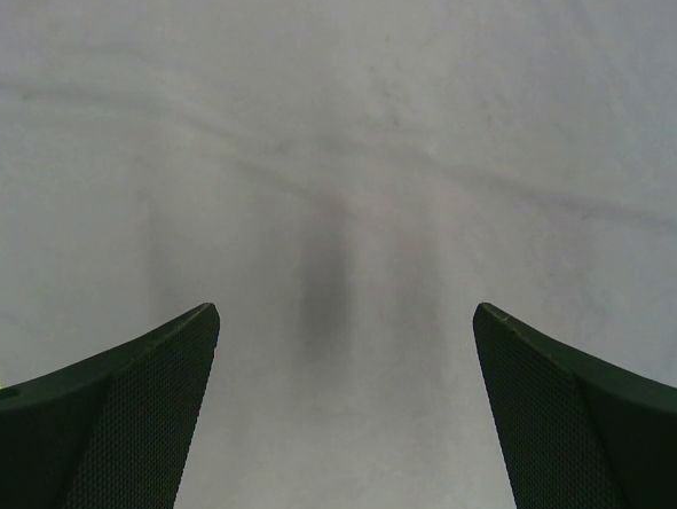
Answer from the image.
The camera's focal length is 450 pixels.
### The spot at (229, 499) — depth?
24.4 centimeters

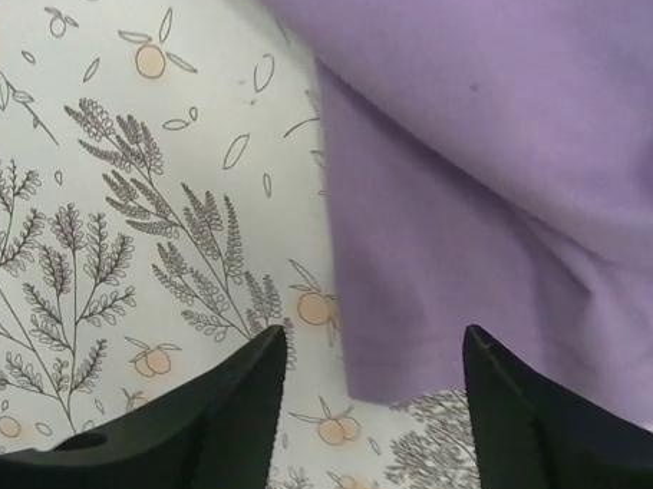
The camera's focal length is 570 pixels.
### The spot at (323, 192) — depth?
17.3 centimeters

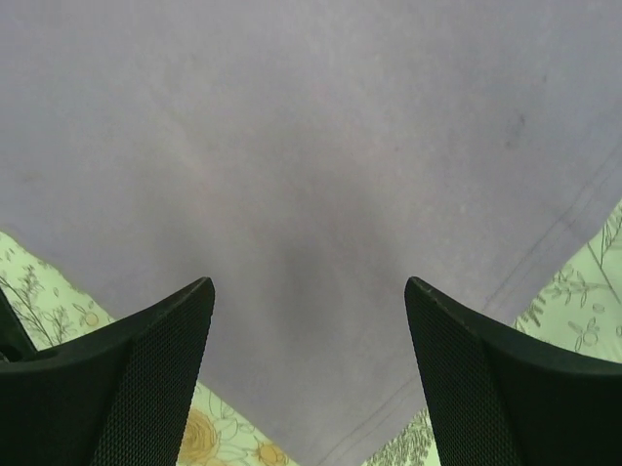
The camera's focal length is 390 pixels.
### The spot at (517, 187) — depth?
20.7 centimeters

